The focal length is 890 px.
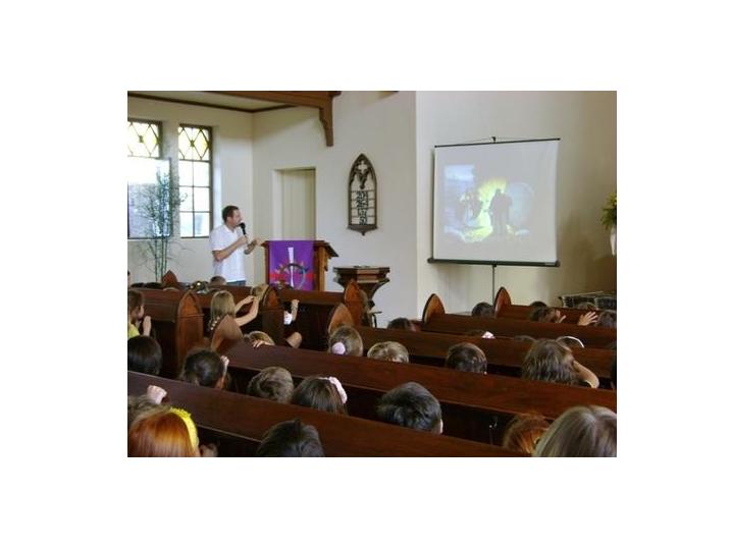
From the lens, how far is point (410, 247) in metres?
9.08

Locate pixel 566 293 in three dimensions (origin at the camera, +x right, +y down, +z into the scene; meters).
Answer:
(2.15, 0.21, 9.53)

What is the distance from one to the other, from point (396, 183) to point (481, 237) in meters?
1.09

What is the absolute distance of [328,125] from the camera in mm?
9793

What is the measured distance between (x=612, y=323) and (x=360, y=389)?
95.0 inches

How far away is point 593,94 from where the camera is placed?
9288 mm

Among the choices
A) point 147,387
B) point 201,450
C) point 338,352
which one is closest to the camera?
point 201,450

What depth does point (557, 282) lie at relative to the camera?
31.0ft

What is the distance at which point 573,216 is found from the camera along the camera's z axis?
30.9 ft

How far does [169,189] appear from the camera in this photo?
10.1m

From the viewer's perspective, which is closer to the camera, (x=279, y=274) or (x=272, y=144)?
(x=279, y=274)

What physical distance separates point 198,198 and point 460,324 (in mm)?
5834

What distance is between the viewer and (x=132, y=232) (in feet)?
32.7

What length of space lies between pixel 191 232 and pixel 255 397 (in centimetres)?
770

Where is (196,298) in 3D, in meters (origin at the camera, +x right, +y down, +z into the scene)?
(-0.94, 0.14, 4.97)

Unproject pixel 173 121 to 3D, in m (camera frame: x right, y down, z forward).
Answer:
(-2.20, -1.75, 10.29)

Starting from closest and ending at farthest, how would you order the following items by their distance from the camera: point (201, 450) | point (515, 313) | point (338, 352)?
point (201, 450)
point (338, 352)
point (515, 313)

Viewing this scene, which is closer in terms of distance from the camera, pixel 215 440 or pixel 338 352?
pixel 215 440

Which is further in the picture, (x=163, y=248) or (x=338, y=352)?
(x=163, y=248)

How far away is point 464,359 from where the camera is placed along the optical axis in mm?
3839

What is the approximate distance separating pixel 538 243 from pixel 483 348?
4208 mm

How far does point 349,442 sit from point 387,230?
6.63 metres

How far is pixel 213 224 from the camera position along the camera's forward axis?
1082cm
